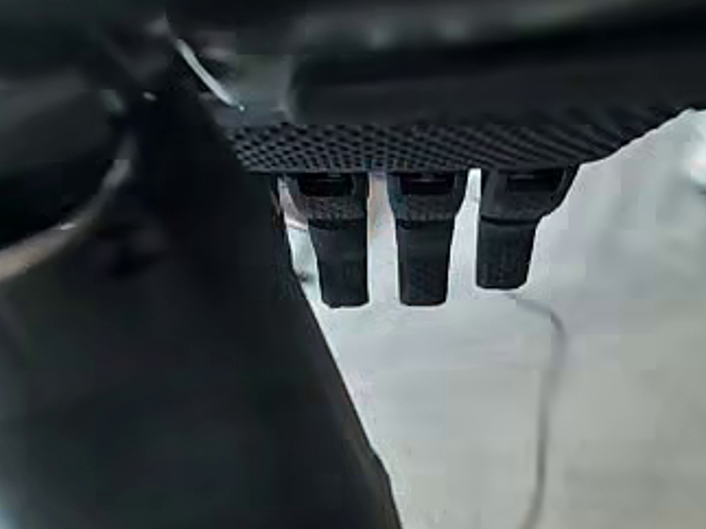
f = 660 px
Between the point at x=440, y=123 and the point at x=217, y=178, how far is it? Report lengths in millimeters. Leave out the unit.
24

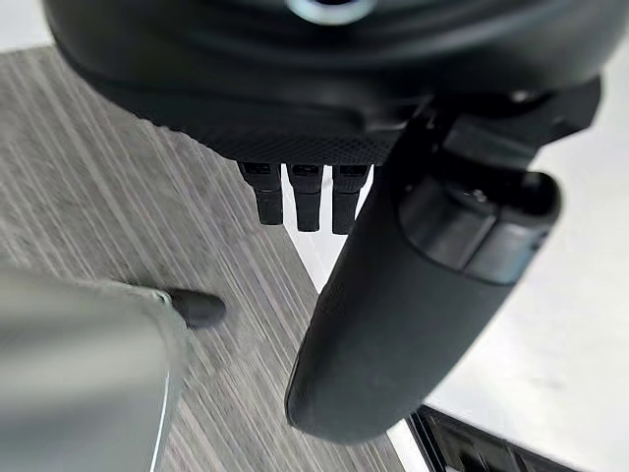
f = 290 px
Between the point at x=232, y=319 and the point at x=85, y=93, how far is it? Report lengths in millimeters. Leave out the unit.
484

